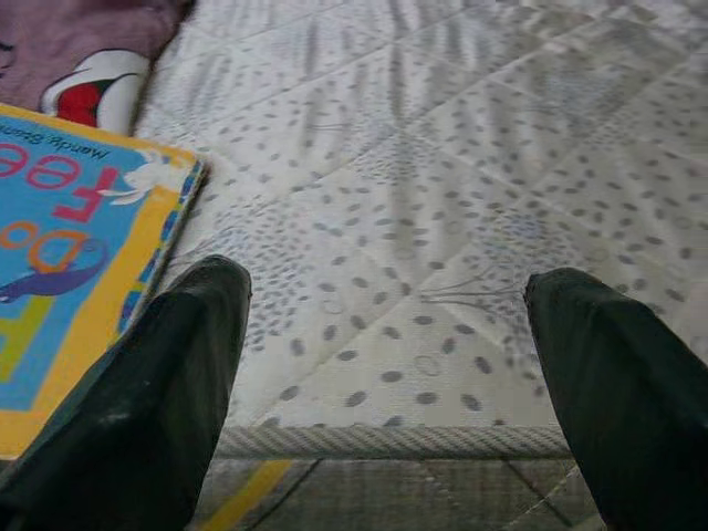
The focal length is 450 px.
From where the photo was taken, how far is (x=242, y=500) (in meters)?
0.172

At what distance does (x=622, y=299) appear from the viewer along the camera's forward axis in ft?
0.252

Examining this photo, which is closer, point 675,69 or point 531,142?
point 531,142

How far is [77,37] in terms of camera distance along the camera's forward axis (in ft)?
1.068

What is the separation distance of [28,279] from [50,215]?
0.039 meters

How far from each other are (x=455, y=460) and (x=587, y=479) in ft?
0.333

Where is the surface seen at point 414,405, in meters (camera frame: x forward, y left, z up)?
(0.184, -0.025, -0.060)

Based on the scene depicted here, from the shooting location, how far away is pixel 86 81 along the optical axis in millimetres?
297

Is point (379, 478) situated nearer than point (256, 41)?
Yes

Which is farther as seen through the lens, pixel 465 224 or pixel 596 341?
pixel 465 224

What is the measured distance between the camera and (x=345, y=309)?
215mm

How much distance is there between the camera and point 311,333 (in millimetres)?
206

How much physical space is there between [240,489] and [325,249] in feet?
0.392

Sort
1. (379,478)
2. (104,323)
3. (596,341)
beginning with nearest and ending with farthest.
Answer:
(596,341) → (379,478) → (104,323)

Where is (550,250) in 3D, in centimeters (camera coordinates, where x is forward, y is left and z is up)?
(24.0, -10.5, 0.4)

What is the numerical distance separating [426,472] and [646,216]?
19.7 cm

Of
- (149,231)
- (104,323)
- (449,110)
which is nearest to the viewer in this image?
(104,323)

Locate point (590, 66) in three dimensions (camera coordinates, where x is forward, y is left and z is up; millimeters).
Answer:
(375, -198, 160)

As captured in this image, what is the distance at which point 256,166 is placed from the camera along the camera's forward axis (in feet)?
0.941

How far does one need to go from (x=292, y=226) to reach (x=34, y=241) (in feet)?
0.403

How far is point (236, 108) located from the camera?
0.330 meters

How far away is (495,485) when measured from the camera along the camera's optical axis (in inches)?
6.78

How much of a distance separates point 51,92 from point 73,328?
0.180 m
